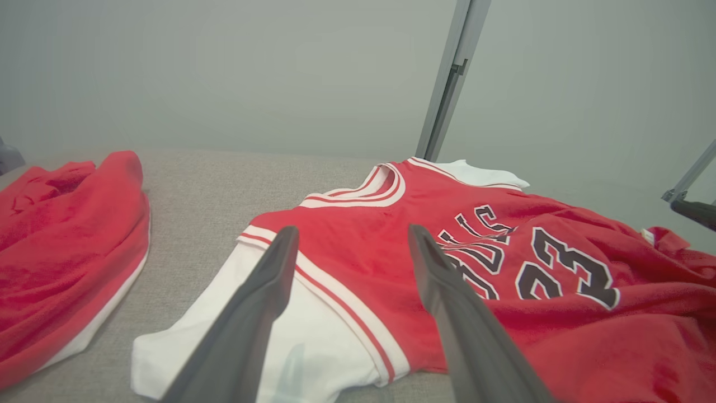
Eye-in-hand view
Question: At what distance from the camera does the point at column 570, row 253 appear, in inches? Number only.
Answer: 9.5

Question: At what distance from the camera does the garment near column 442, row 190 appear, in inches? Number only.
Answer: 12.7

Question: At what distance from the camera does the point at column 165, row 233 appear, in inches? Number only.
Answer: 8.6

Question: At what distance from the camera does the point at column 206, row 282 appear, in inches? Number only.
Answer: 7.3

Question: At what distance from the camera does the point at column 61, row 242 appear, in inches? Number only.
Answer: 6.3

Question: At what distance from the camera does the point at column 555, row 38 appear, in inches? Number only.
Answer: 24.1

